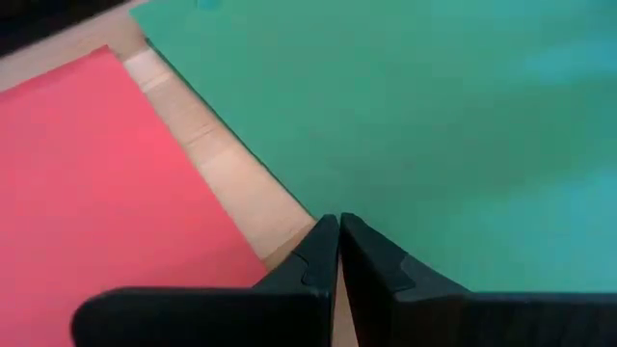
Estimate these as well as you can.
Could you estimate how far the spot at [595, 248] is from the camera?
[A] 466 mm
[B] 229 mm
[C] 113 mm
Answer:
[C] 113 mm
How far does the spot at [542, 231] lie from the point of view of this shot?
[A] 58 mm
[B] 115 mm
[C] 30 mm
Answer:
[B] 115 mm
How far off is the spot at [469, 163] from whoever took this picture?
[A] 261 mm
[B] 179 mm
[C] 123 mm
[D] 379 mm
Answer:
[C] 123 mm
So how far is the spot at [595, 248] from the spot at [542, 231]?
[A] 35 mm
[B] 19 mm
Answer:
[B] 19 mm
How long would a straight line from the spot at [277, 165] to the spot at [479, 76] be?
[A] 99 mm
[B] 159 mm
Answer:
[A] 99 mm
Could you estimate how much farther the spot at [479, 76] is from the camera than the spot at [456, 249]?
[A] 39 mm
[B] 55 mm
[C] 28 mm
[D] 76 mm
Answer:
[C] 28 mm
